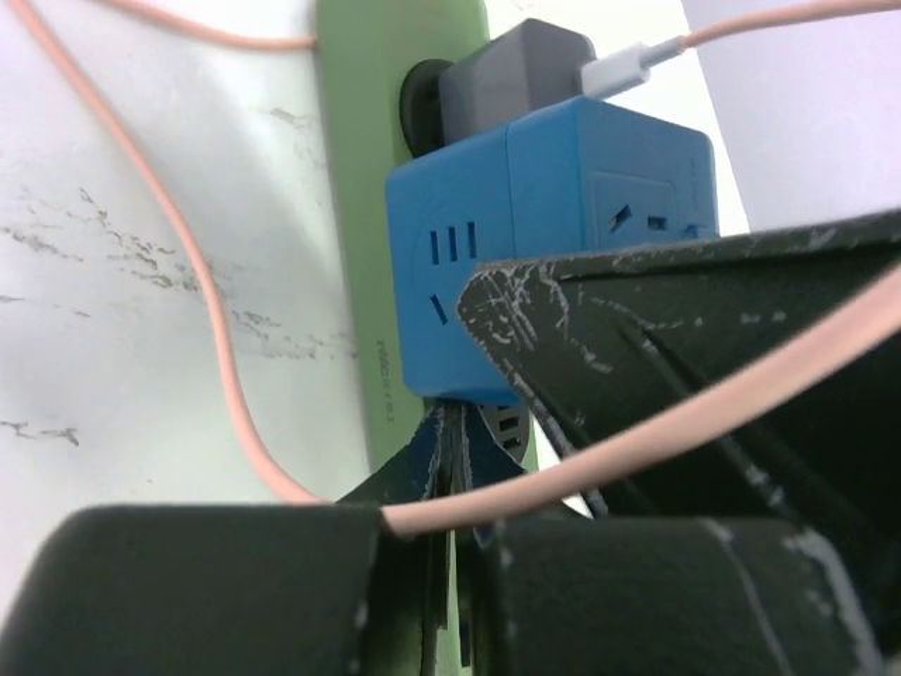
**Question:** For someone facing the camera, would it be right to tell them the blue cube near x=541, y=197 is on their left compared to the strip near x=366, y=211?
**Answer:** Yes.

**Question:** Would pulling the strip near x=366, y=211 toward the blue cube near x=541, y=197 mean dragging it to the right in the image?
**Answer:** Yes.

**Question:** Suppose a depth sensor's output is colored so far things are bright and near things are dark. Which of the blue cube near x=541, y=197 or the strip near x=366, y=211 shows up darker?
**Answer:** The blue cube.

